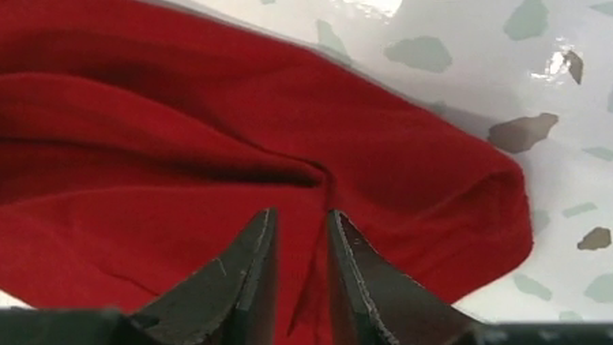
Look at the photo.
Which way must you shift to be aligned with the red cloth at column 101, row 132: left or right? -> Should be left.
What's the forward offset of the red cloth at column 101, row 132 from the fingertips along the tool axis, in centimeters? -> 7.3 cm along the approach axis.
